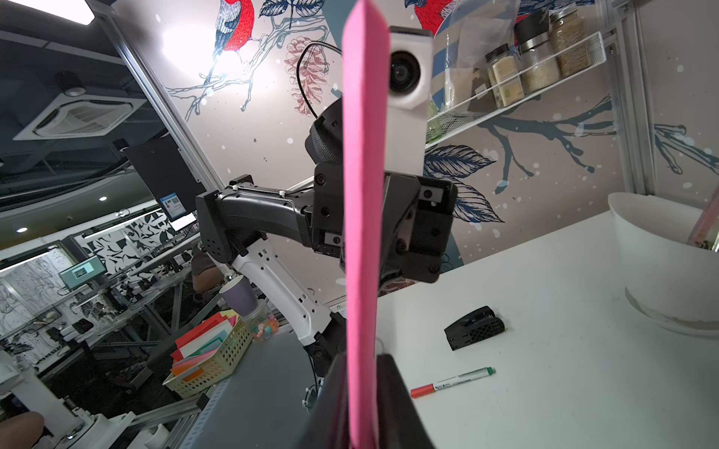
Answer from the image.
**Question:** Shift needed to aim at the pink paper at (365, 52), excluding any forward motion? Answer in a sentence.
**Answer:** Go 0 cm right and 9 cm up.

**Question:** Work out how far the pink paper at (365, 52) is from the camera's viewpoint. Tell me briefly.
**Answer:** Estimated at 4 cm.

